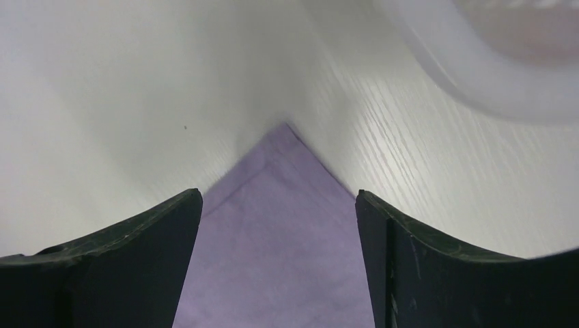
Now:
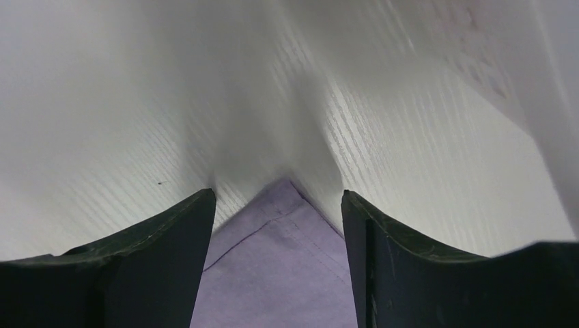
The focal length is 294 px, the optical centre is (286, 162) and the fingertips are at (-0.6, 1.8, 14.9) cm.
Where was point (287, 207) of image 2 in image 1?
[285, 146]
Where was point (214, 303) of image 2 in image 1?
[227, 240]
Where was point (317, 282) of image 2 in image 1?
[317, 226]
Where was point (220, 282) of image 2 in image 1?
[231, 219]
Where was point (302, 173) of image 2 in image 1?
[298, 118]
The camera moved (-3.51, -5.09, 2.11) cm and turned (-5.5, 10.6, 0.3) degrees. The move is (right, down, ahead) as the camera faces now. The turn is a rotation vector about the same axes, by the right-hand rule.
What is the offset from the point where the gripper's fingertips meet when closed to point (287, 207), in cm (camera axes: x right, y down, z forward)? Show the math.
Match in image 1: (285, 146)
Lens distortion: small
Corrected for the turn = (285, 146) rotated by (5.5, -10.6, -0.3) degrees = (229, 117)
Disparity in y = 117 - 207 = -90 px
Pixels from centre = 117 - 162 = -45 px
Depth = (focal length · move down - pixels from centre · move ahead) / disparity = (294 · (-5.09) - (-45) · 2.11) / (-90) = (-1496.46 - (-94.95)) / (-90) = -1401.51 / (-90) = 15.6 cm
Right of the camera = (x - centre x) · depth / focal length = (287 - 286) · 15.6 / 294 = 0.1 cm
Down from the camera = (y - centre y) · depth / focal length = (207 - 162) · 15.6 / 294 = 2.4 cm
Offset = (right, down, depth) - fingertips = (0.1, 2.4, 15.6) - (-0.6, 1.8, 14.9) = (0.7, 0.6, 0.7) cm
Would the fingertips close on that exact spot? yes
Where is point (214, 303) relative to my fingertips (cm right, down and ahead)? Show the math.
Match in image 1: (227, 240)
Lens distortion: small
Corrected for the turn = (227, 240) rotated by (5.5, -10.6, -0.3) degrees = (170, 214)
Disparity in y = 214 - 303 = -89 px
Pixels from centre = 214 - 162 = 52 px
Depth = (focal length · move down - pixels from centre · move ahead) / disparity = (294 · (-5.09) - 52 · 2.11) / (-89) = (-1496.46 - 109.72) / (-89) = -1606.18 / (-89) = 18.0 cm
Right of the camera = (x - centre x) · depth / focal length = (214 - 286) · 18.0 / 294 = -4.4 cm
Down from the camera = (y - centre y) · depth / focal length = (303 - 162) · 18.0 / 294 = 8.6 cm
Offset = (right, down, depth) - fingertips = (-4.4, 8.6, 18.0) - (-0.6, 1.8, 14.9) = (-3.8, 6.8, 3.1) cm
Would the fingertips close on that exact spot? no
